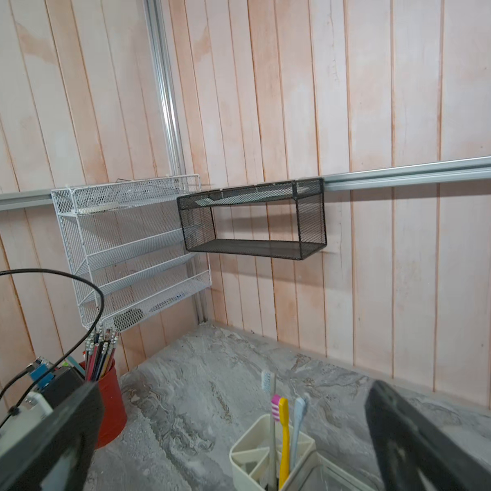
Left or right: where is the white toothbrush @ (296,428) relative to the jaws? right
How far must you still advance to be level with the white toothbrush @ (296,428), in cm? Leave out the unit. 11.4
